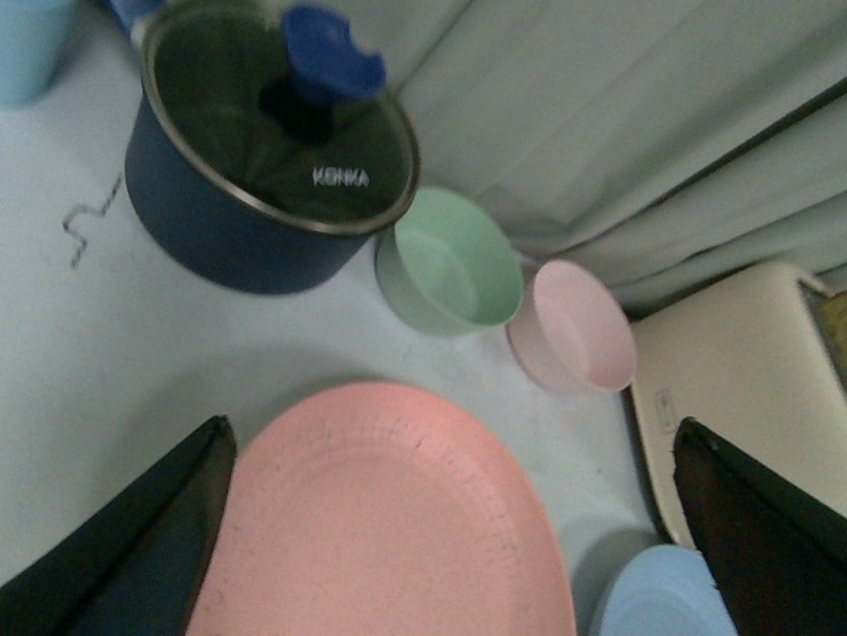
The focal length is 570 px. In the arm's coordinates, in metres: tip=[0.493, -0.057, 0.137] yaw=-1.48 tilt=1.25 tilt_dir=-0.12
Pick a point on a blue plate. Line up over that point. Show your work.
Blue plate: pixel (655, 611)
Where the gripper would land: (128, 607)
Gap right in the picture ≈ 0.349 m
Gap up in the picture ≈ 0.031 m
Picture right, in the arm's axes = (cos(yaw), sin(yaw)) = (cos(-1.48), sin(-1.48)) = (0.091, -0.996)
Picture up, in the arm's axes = (-sin(yaw), cos(yaw)) = (0.996, 0.091)
Move = gap right × picture right + gap up × picture up = 0.349 × (0.091, -0.996) + 0.031 × (0.996, 0.091) = (0.063, -0.345) m
Goal = tip + move = (0.493, -0.057) + (0.063, -0.345) = (0.556, -0.402) m
Length of the move = √(0.063² + (-0.345)²) = 0.351 m
Lined up to begin with (within 0.02 m)? 0.351 ≥ 0.02, so no
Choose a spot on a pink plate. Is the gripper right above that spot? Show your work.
Pink plate: pixel (380, 515)
Where the gripper would land: (128, 607)
Gap right in the picture ≈ 0.120 m
Gap up in the picture ≈ 0.059 m
Picture right, in the arm's axes = (cos(yaw), sin(yaw)) = (cos(-1.48), sin(-1.48)) = (0.091, -0.996)
Picture up, in the arm's axes = (-sin(yaw), cos(yaw)) = (0.996, 0.091)
Move = gap right × picture right + gap up × picture up = 0.120 × (0.091, -0.996) + 0.059 × (0.996, 0.091) = (0.070, -0.114) m
Goal = tip + move = (0.493, -0.057) + (0.070, -0.114) = (0.563, -0.171) m
Length of the move = √(0.070² + (-0.114)²) = 0.134 m
Lined up (within 0.02 m)? 0.134 ≥ 0.02, so no
